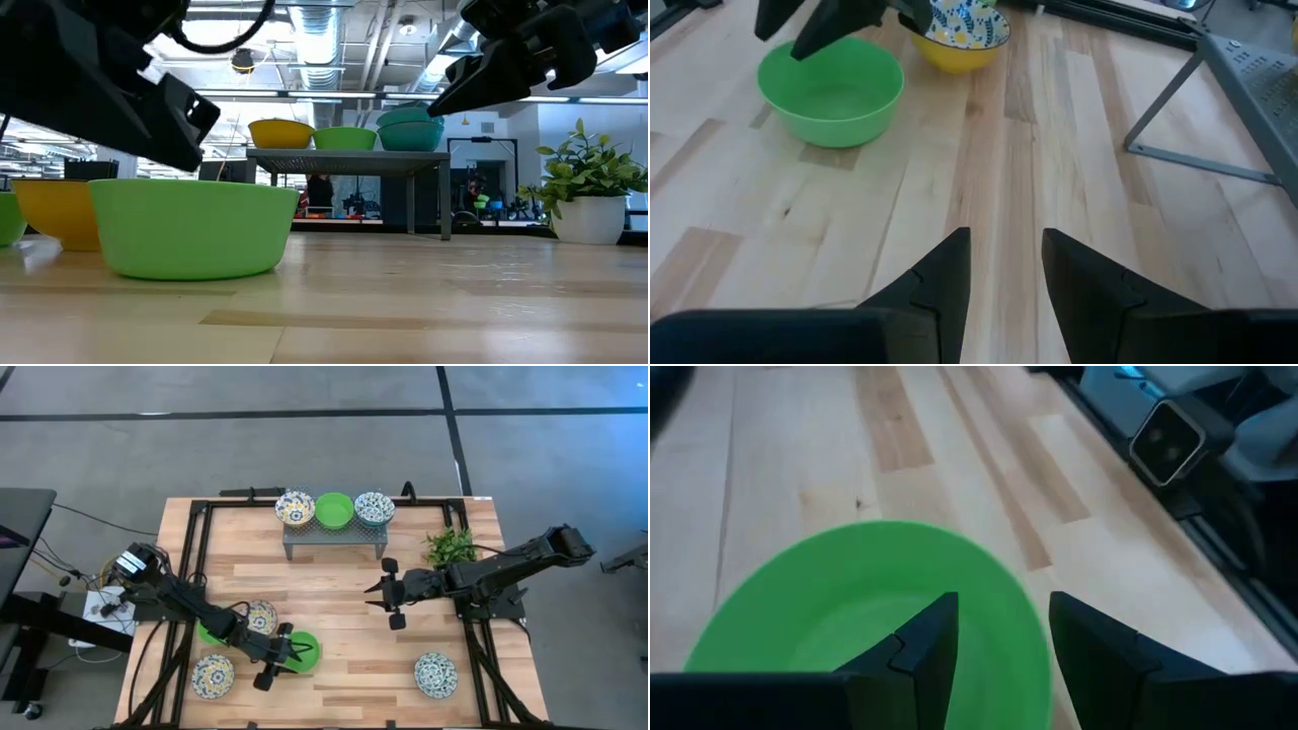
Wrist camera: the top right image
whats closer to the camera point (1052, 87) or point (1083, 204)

point (1083, 204)

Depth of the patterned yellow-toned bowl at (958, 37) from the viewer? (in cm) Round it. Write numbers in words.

forty-two centimetres

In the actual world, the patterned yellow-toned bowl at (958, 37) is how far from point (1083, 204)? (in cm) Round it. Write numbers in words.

twenty-six centimetres

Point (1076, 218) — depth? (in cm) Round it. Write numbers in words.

thirty-one centimetres

